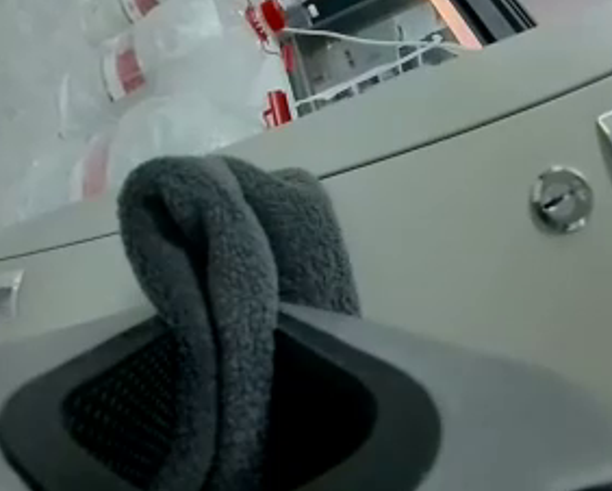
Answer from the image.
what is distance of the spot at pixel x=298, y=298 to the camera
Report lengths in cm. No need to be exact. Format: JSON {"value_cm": 12}
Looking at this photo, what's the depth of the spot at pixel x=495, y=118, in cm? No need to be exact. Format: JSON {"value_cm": 11}
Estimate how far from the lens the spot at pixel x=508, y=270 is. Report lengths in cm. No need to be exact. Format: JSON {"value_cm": 11}
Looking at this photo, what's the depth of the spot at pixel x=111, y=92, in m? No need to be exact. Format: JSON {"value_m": 0.50}
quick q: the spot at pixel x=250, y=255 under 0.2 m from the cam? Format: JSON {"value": true}
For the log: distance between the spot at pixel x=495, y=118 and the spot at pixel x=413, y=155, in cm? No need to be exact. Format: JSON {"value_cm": 3}
